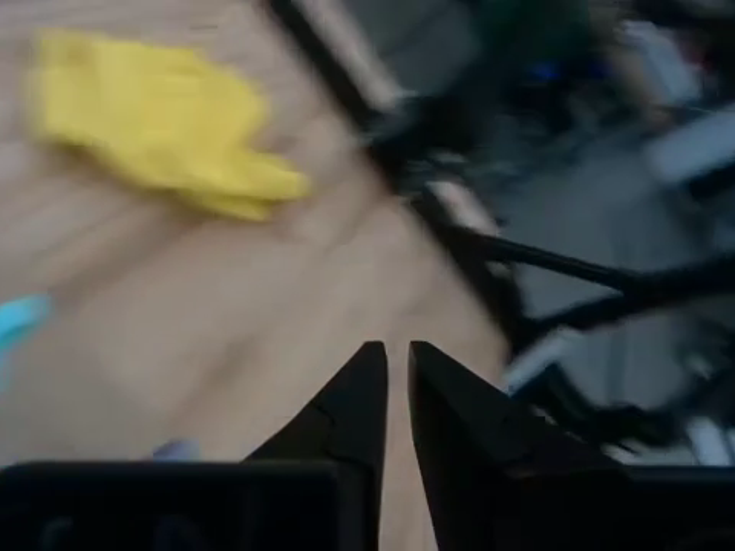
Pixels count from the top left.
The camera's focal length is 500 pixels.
Question: Determine the distance from the spot at (x=20, y=349) to the spot at (x=660, y=117). Use centimetres. Tell me briefly.
Answer: About 254.8cm apart.

Question: Roughly how far is the spot at (x=717, y=270) from the spot at (x=219, y=100) in the actual scene (centimetres)? Tell me briefly.
Answer: ~65.8cm

Question: For my depth test, please say which of the spot at (x=717, y=270) and the spot at (x=235, y=84) is the farther object. Tell me briefly.
Answer: The spot at (x=717, y=270), by depth.

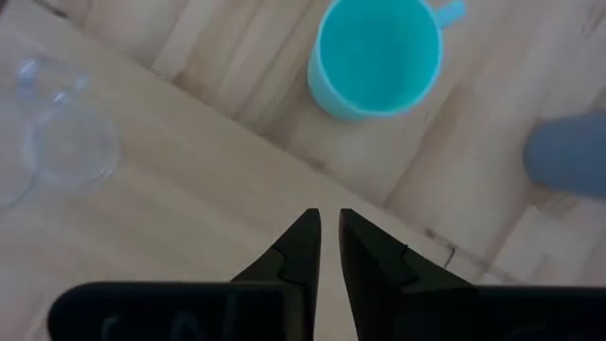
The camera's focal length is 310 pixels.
Question: Determine the distance from the spot at (x=310, y=70) to the spot at (x=120, y=251). Use centimetres. Tell me briefly.
Answer: About 21.6cm apart.

Question: Roughly how far is the spot at (x=579, y=214) from the spot at (x=29, y=234) in the actual scene (centimetres)? Tell me briefly.
Answer: ~52.3cm

Question: For my depth test, please say which of the spot at (x=29, y=234) and the spot at (x=579, y=214) is the farther object. Tell me briefly.
Answer: The spot at (x=579, y=214), by depth.

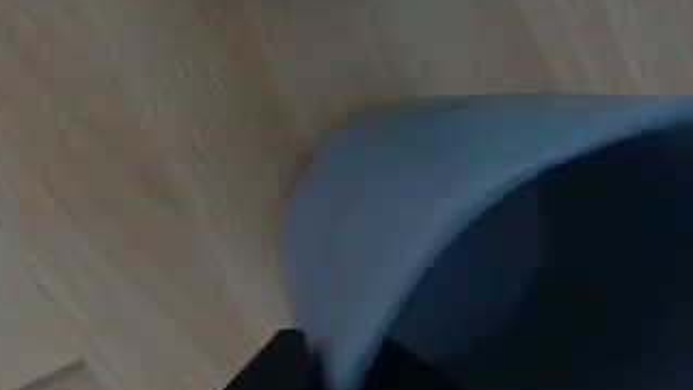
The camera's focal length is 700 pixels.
Question: Determine the distance from the spot at (x=311, y=147) to the spot at (x=61, y=257). Use centimetres. Tell me briefly.
Answer: About 7.2cm apart.

Question: Roughly how far is the spot at (x=279, y=225) from the spot at (x=5, y=14) in the actual scene (centimetres)? Tell me briefly.
Answer: ~8.6cm

Question: For my depth test, please say which of the spot at (x=9, y=307) and the spot at (x=100, y=100) is the farther object. Tell me briefly.
Answer: The spot at (x=9, y=307), by depth.

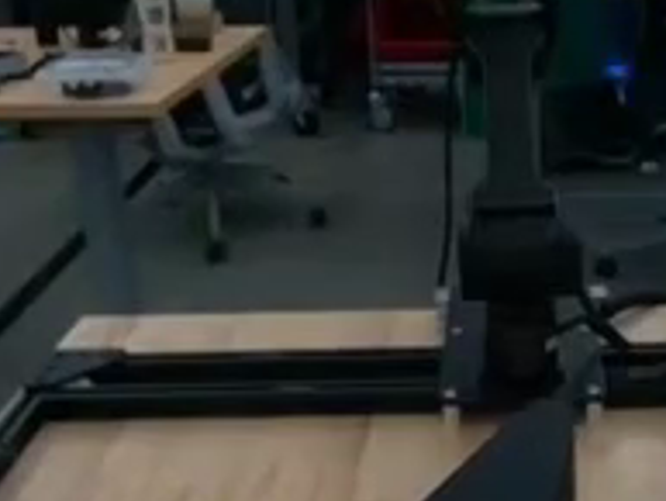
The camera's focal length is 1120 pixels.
Question: Determine the distance from the spot at (x=367, y=167) to the spot at (x=429, y=146). Use centimetres. Tell me briefly.
Answer: About 31.0cm apart.

Question: Roughly how far is the spot at (x=229, y=88) from the spot at (x=605, y=236) in the actual scene (centimetres)? Tell me briefly.
Answer: ~120.6cm

Question: For my depth test, please say which of the spot at (x=429, y=146) and the spot at (x=229, y=88) is the farther object. Tell me briefly.
Answer: The spot at (x=429, y=146), by depth.

